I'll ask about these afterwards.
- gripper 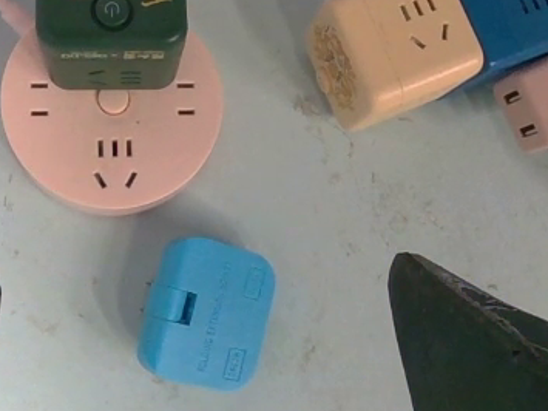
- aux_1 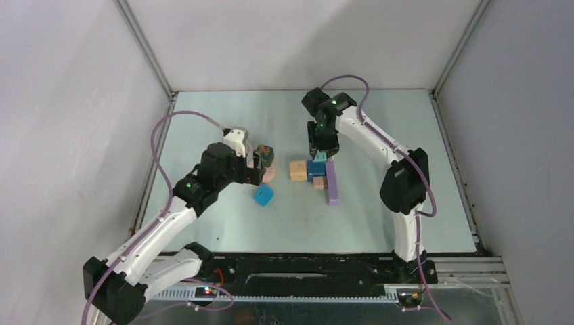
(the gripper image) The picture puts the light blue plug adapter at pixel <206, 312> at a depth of 29.7 cm.
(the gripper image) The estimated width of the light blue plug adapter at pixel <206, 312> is 5.8 cm.
